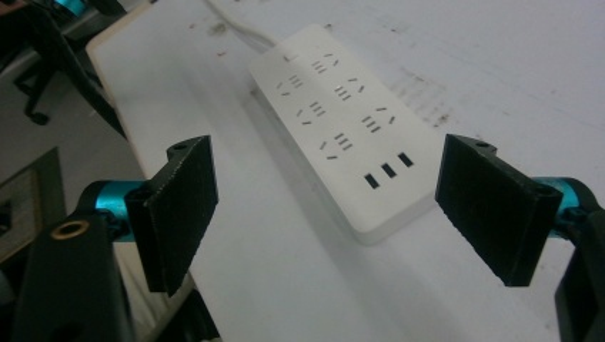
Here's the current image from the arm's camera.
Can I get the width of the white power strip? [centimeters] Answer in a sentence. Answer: A gripper closing on the white power strip needs an opening of about 8.5 centimetres.
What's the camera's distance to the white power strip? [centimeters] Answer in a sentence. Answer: From the lens, the white power strip is about 22.8 centimetres away.
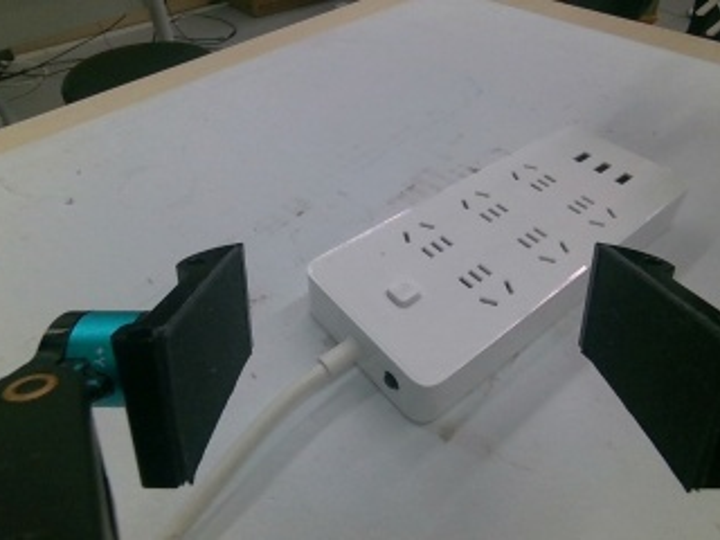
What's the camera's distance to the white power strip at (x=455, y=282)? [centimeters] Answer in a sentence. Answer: From the lens, the white power strip at (x=455, y=282) is about 22.3 centimetres away.
